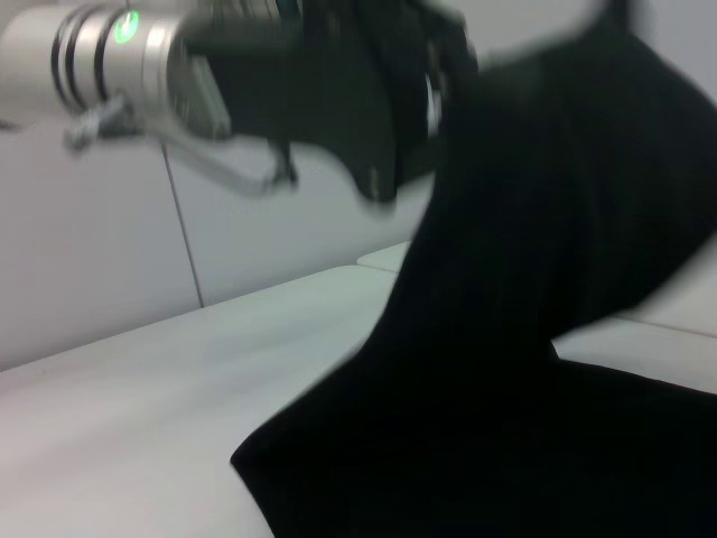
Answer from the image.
- Depth reading at the table @ (x=136, y=426)?
- I'd estimate 507mm.
- Quick one: depth of point (x=15, y=461)?
- Depth: 483mm.
- Which one is closer to the lens, point (x=121, y=423) or point (x=39, y=214), in this image?
- Looks like point (x=121, y=423).
- Which object has the greater depth, point (x=327, y=272) or point (x=250, y=363)?
- Point (x=327, y=272) is the more distant one.
- Of point (x=632, y=504) and point (x=283, y=385), which one is farther from the camera?
- point (x=283, y=385)
- Give an estimate of the distance between point (x=327, y=272) and the table @ (x=136, y=426).
- Somewhere around 397mm.
